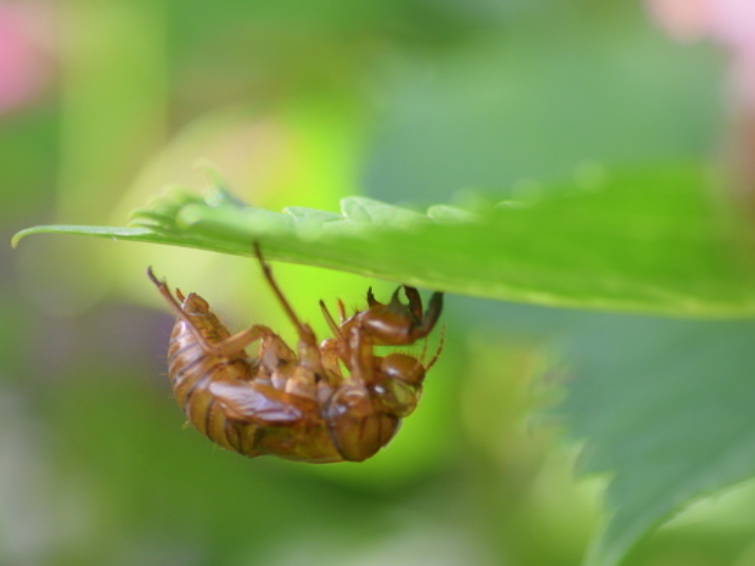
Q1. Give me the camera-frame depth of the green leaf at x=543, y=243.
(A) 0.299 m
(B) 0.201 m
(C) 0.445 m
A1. B

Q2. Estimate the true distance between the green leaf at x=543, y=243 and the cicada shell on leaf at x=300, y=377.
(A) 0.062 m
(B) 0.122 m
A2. A

